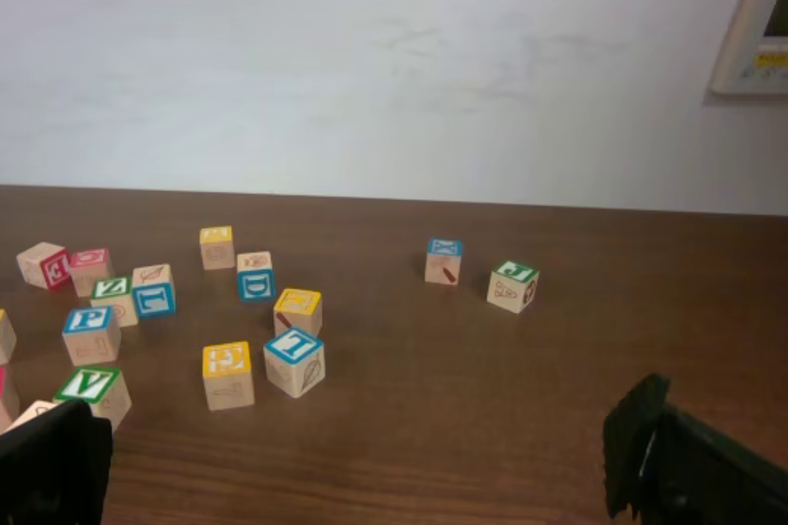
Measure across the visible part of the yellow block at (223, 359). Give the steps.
Physical size: about 3.0 cm
Edges: (203, 362), (248, 356)
Size in the image = sqrt((248 - 203)^2 + (362 - 356)^2) = 45 px
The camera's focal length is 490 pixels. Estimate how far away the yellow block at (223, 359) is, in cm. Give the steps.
Depth = focal length * physical size / size in the image = 490 * 3.0 / 45 = 32.7 cm
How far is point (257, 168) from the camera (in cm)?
65.4
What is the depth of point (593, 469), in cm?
29.1
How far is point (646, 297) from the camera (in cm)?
45.2
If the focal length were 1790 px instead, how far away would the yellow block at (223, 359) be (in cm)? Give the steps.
Depth = focal length * physical size / size in the image = 1790 * 3.0 / 45 = 119.3 cm
